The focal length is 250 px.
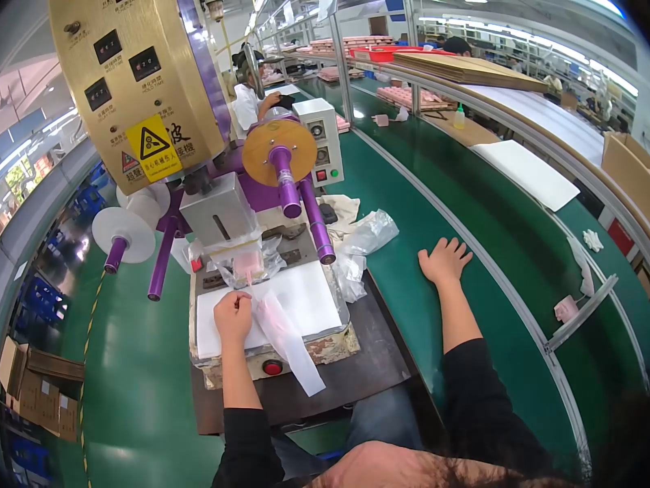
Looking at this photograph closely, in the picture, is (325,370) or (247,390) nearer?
(247,390)

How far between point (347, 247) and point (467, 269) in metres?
0.330

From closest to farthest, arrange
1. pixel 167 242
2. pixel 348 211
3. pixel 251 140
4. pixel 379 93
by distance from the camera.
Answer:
pixel 251 140 < pixel 167 242 < pixel 348 211 < pixel 379 93

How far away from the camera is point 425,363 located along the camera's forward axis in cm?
45.4

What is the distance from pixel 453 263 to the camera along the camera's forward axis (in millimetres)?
557

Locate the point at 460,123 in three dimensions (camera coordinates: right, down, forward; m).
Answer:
(0.746, -0.643, 1.101)

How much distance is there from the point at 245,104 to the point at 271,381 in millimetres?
1555

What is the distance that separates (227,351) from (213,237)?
241mm

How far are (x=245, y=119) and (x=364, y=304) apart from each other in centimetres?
138.2

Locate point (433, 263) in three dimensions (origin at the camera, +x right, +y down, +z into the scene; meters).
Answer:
(0.268, 0.047, 0.573)

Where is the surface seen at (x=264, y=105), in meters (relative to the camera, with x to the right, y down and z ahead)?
(-0.411, -0.962, 1.516)

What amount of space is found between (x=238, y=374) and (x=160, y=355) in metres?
1.934

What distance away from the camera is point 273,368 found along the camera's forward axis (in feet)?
1.644

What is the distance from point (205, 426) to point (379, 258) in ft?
2.083

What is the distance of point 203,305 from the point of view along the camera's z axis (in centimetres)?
57.2

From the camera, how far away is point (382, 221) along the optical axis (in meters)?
0.635

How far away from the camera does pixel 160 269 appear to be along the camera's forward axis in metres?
0.438

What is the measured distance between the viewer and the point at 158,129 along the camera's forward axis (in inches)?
8.86

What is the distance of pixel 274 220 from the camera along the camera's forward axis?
73.1 cm

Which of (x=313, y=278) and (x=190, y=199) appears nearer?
(x=190, y=199)

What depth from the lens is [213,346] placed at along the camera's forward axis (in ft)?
1.646

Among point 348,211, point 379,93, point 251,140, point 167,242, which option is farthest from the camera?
point 379,93

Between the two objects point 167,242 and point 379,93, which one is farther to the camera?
point 379,93
